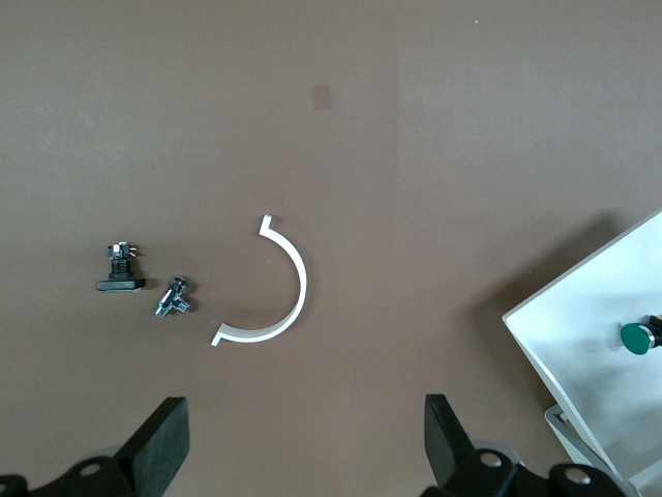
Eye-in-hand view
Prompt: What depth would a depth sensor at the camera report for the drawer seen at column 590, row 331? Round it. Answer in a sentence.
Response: I'd say 53 cm.

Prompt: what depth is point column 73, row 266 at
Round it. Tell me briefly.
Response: About 54 cm.

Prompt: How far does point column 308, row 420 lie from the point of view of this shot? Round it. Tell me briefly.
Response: Roughly 60 cm.

